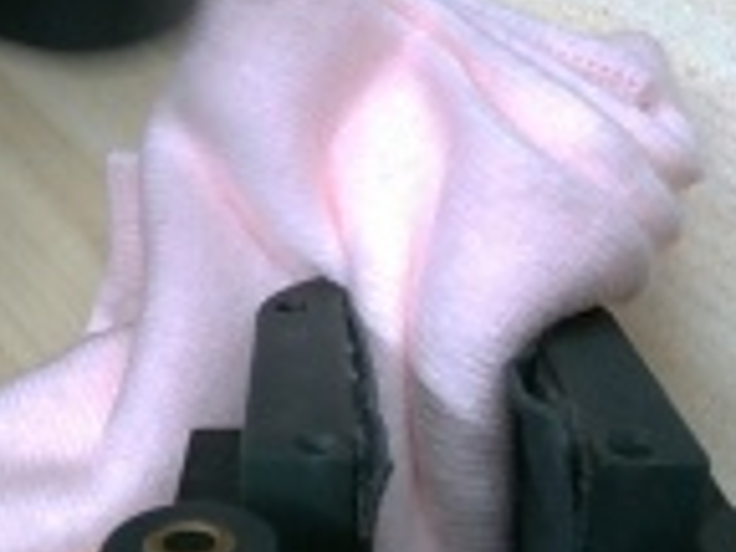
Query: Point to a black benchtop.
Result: Not in frame
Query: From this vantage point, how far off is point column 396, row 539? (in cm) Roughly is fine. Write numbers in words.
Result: Nine centimetres
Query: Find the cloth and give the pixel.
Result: column 401, row 125
